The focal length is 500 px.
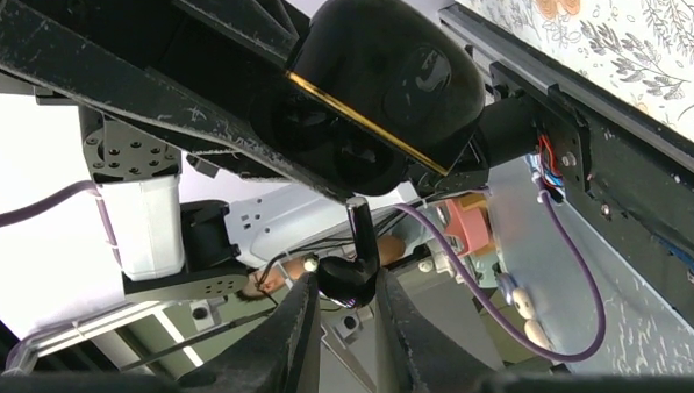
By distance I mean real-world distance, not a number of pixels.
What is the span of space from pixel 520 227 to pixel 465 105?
668 mm

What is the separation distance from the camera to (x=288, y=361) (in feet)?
0.26

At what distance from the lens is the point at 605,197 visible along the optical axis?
16.75 inches

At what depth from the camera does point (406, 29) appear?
117 mm

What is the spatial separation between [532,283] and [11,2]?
78.9 centimetres

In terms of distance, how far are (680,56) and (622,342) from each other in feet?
1.11

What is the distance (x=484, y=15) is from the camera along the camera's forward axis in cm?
57.4

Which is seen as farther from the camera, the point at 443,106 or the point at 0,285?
the point at 0,285

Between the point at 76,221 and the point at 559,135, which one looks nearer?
the point at 559,135

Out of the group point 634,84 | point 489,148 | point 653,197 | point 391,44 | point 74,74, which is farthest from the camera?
point 489,148

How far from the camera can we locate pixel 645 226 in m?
0.38

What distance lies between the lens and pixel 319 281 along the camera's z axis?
0.14m

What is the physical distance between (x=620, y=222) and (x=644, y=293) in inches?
2.61

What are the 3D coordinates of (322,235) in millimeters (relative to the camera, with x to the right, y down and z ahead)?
(-25, 41, 522)

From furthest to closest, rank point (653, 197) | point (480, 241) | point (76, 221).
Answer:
point (480, 241) → point (76, 221) → point (653, 197)

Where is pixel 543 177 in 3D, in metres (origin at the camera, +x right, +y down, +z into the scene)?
(0.216, -0.021, 0.549)

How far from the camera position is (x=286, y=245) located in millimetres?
513

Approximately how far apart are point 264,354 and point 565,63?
41.4 centimetres

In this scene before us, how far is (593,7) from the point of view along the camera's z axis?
34.8 centimetres

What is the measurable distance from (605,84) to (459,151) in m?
0.29

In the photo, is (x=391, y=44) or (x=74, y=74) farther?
(x=74, y=74)

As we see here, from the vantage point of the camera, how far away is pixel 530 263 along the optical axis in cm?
76.5

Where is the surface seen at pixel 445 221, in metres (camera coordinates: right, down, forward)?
(0.198, 0.050, 1.005)
